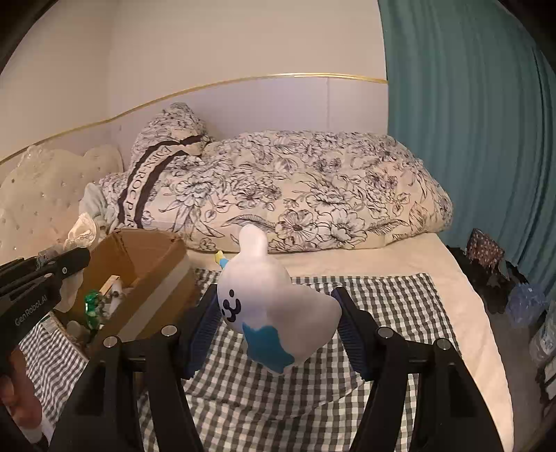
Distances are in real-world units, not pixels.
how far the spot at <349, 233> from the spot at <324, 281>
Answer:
149 mm
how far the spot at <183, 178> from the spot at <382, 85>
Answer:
1086 mm
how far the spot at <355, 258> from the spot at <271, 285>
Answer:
478 mm
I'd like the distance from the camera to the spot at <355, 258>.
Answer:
516 mm
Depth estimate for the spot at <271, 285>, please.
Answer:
83 mm
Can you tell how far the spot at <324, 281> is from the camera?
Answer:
444 mm
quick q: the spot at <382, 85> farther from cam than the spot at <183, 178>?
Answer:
Yes
